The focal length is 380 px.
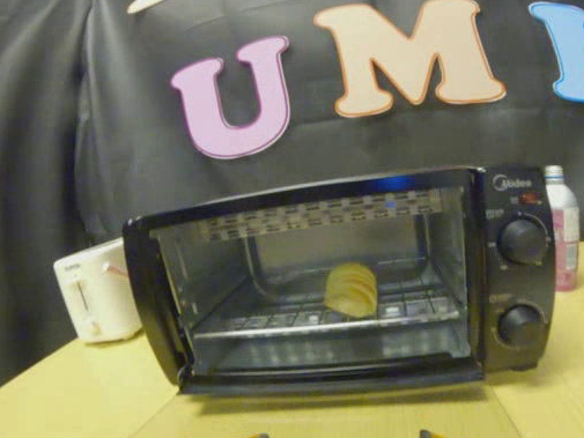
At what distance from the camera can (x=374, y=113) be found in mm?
725

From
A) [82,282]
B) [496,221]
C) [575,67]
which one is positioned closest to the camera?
[496,221]

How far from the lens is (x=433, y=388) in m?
0.276

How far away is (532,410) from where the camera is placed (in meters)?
0.210

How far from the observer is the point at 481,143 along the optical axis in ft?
2.224

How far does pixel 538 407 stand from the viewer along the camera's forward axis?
212 millimetres

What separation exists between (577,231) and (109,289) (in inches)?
26.83

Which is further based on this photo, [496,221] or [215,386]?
[215,386]

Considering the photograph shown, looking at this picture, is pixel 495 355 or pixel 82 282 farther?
pixel 82 282

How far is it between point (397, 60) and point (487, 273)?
613 mm

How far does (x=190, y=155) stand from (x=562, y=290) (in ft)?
2.648

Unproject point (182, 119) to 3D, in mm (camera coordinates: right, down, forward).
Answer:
(-266, -281, 860)

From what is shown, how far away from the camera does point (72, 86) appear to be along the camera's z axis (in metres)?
0.912

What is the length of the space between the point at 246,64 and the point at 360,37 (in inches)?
9.96

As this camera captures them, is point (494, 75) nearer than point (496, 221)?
No

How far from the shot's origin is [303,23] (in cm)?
73.3

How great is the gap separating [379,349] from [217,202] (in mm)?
202

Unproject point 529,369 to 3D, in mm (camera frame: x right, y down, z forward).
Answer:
(212, 148, 265)

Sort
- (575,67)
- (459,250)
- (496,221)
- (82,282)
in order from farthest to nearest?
(575,67) → (82,282) → (459,250) → (496,221)

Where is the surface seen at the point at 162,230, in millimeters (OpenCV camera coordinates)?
(-112, 8, 317)

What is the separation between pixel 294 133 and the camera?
77.9cm

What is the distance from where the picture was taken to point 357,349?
0.319 meters

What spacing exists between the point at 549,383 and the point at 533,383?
15mm
